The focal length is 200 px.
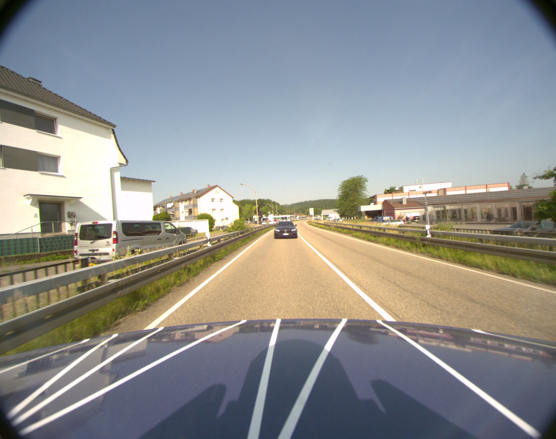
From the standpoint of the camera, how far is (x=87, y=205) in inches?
602

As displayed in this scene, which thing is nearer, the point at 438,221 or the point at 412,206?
the point at 438,221

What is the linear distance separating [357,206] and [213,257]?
70.2m

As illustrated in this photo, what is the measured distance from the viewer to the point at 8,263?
9436 millimetres

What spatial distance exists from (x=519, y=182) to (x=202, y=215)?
89179 millimetres

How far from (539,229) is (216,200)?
4935 cm

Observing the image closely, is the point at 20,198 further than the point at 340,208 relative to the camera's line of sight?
No

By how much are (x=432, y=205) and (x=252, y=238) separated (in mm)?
47633

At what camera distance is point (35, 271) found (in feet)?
29.8

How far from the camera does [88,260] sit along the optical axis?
7195 mm

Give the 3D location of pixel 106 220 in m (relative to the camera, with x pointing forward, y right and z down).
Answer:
(16.36, -14.45, -0.14)

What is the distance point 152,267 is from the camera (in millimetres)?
4610

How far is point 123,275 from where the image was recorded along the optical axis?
11.9 feet

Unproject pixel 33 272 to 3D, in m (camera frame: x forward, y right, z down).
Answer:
(8.72, -10.95, 2.28)

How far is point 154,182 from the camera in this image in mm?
37607

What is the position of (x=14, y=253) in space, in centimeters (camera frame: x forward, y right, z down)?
(971, -1314, 156)

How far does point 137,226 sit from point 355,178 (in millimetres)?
68574

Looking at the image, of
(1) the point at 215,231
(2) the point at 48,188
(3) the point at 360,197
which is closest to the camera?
(2) the point at 48,188

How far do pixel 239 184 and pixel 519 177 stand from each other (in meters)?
82.4

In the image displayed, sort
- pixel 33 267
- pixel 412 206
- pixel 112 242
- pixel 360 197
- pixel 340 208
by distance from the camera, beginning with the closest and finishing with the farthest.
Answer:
pixel 112 242
pixel 33 267
pixel 412 206
pixel 360 197
pixel 340 208

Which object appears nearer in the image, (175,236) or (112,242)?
(112,242)

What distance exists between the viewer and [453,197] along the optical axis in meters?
47.6

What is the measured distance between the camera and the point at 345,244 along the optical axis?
12.3 meters
